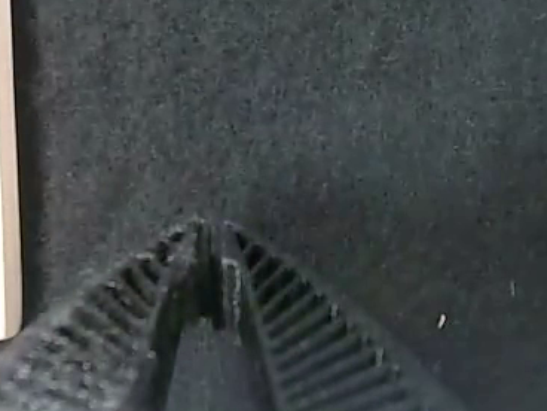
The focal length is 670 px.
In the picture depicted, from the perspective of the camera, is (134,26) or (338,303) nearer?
(338,303)

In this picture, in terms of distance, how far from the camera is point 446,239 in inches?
5.42

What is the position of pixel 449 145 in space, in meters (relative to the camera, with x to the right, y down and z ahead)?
(0.036, -0.012, 0.138)

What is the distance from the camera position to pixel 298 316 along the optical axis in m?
0.104

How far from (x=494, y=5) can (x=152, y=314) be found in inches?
3.63

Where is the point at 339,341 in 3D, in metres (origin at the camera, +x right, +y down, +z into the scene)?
(0.009, 0.019, 0.099)

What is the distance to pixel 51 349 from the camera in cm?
9.5

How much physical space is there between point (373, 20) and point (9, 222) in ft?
0.281

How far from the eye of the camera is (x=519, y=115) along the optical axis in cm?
13.7

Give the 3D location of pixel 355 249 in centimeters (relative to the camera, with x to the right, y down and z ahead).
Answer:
(1.7, 0.9, 13.8)

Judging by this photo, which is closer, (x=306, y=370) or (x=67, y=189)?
(x=306, y=370)

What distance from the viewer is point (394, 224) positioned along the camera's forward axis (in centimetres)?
13.8

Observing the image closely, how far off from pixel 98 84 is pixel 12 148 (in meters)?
0.022

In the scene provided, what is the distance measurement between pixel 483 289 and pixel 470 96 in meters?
0.039

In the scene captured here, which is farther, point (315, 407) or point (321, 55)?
point (321, 55)

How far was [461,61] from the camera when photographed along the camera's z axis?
13.8 cm

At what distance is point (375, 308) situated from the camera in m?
0.139

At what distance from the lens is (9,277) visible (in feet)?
0.449

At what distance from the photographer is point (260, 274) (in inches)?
4.49

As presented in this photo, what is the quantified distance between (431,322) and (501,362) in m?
0.015
